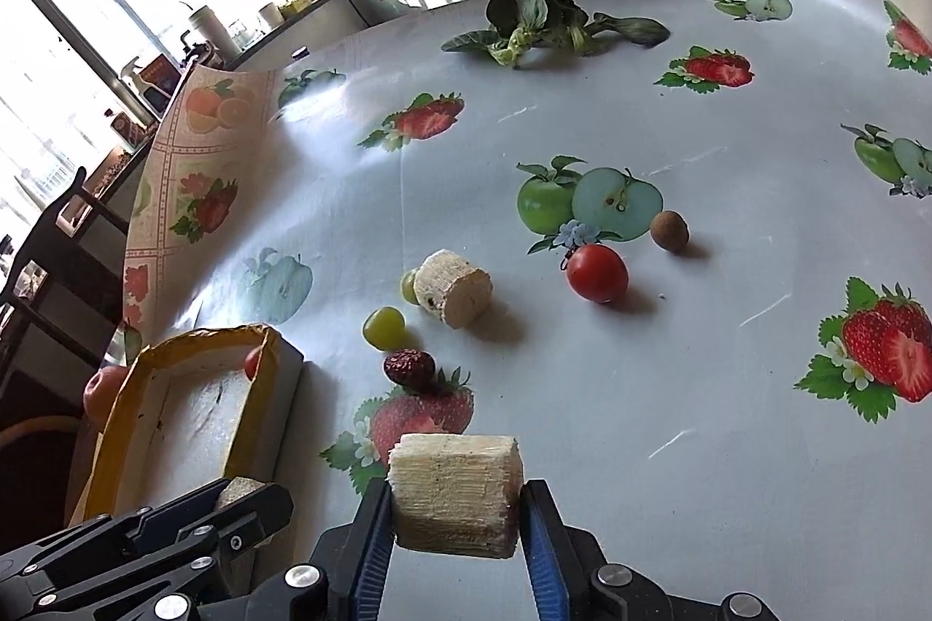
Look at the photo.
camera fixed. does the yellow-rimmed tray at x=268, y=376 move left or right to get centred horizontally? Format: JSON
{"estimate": "right"}

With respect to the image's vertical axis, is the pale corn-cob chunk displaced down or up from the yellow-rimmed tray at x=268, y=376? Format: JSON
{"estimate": "down"}

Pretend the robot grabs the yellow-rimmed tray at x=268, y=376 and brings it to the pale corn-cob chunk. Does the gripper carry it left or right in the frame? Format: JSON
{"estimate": "right"}

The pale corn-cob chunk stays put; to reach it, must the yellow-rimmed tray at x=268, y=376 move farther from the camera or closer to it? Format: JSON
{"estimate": "closer"}

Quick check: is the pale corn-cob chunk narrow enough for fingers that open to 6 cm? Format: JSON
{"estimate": true}

